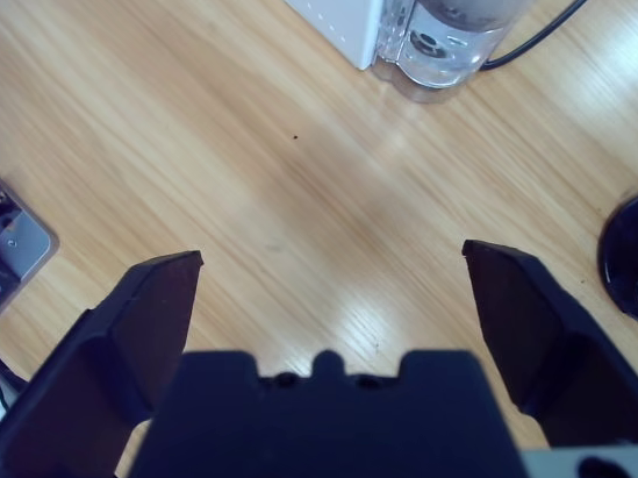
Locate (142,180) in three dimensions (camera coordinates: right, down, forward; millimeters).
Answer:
(-144, -47, 291)

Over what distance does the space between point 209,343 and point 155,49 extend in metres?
0.246

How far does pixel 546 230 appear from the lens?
10.95 inches

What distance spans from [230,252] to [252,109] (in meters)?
0.118

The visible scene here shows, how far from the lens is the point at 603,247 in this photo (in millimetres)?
271

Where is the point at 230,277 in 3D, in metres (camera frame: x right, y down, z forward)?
(-0.072, 0.032, 0.282)

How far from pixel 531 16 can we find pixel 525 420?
328 mm

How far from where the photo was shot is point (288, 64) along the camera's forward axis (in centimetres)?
29.5

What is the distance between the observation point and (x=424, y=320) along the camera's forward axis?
0.275 m

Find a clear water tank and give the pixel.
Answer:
[445,27]

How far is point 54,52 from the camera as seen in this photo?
0.301 m

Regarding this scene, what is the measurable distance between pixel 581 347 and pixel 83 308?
33.1cm

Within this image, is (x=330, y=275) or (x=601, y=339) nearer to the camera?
(x=601, y=339)

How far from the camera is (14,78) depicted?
0.301 m

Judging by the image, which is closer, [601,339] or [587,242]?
[601,339]

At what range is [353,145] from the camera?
0.288 m

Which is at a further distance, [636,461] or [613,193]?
[613,193]

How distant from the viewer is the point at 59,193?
11.49 inches
